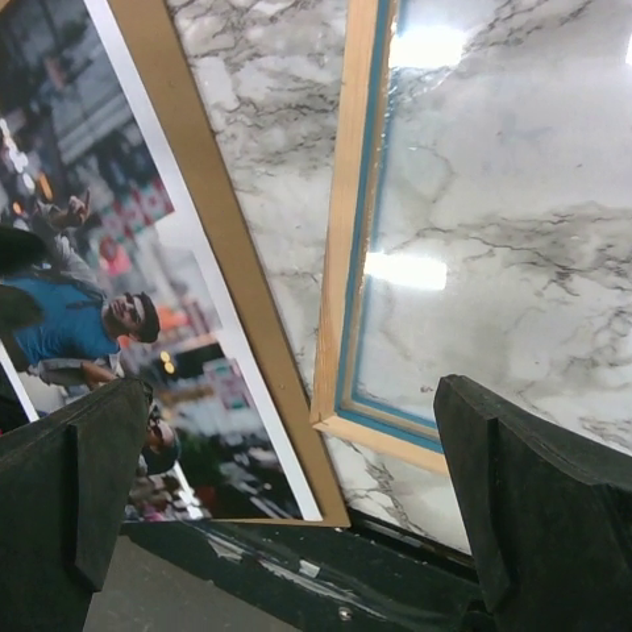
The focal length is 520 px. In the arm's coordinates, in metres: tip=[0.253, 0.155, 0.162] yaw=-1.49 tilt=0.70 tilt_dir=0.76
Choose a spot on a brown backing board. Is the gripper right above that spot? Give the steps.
Brown backing board: at (152, 38)
Where the gripper would land: (431, 271)
Error right in the image ≈ -0.168 m
Error up in the image ≈ 0.122 m
Image right, in the arm's axes = (cos(yaw), sin(yaw)) = (cos(-1.49), sin(-1.49)) = (0.081, -0.997)
Image up, in the arm's axes = (-sin(yaw), cos(yaw)) = (0.997, 0.081)
Move = error right × image right + error up × image up = -0.168 × (0.081, -0.997) + 0.122 × (0.997, 0.081) = (0.108, 0.177) m
Goal = tip + move = (0.253, 0.155) + (0.108, 0.177) = (0.361, 0.332) m
Length of the move = √(0.108² + 0.177²) = 0.207 m
Lined up (within 0.02 m)? 0.207 ≥ 0.02, so no
